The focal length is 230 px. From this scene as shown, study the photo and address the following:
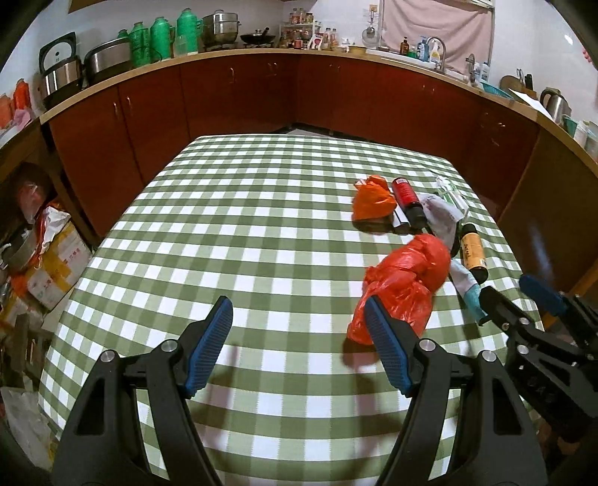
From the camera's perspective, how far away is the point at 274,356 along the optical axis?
0.431ft

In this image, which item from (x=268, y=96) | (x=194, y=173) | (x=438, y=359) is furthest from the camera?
(x=268, y=96)

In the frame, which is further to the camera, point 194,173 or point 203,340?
point 194,173

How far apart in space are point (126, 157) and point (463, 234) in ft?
3.969

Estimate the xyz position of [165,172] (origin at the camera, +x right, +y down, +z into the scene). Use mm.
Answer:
(-200, -105, 293)

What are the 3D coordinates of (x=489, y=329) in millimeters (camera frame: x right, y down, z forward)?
(163, 74, 137)

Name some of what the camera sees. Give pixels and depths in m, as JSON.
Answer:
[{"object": "green-checked table", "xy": [239, 232], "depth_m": 0.208}, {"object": "orange bottle", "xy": [472, 251], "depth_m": 0.171}, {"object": "red-capped can", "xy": [407, 202], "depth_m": 0.220}, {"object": "big red plastic bag", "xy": [407, 284], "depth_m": 0.128}, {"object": "small orange bag", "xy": [374, 198], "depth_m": 0.195}, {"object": "teal tube", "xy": [467, 286], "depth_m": 0.148}]

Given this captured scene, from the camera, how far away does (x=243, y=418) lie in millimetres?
102

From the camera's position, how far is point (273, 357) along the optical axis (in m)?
0.131

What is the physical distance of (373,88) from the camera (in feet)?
4.491

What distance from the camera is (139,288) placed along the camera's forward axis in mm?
158

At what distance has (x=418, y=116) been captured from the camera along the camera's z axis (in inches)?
52.42

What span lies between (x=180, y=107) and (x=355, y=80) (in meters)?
1.243

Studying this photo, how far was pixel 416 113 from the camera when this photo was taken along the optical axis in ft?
4.340

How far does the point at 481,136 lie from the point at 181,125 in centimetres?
166.4

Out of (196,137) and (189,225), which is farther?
(196,137)

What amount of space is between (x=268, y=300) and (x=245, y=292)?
0.018 meters

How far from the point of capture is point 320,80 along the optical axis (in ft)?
4.988
